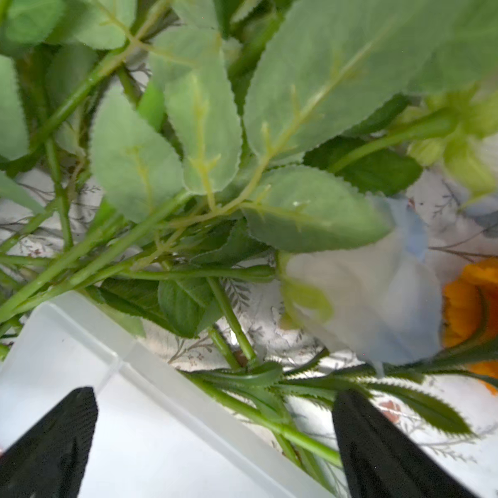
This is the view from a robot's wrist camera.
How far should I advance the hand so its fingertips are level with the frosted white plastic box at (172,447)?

0.008 meters

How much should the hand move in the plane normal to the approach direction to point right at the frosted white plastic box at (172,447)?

left by 0.020 meters, down by 0.038 meters

